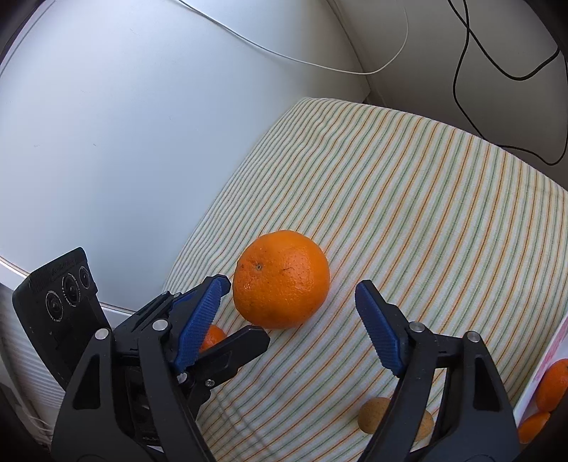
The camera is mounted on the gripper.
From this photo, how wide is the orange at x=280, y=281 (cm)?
roughly 6.1 centimetres
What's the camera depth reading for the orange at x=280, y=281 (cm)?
roughly 12.2 centimetres
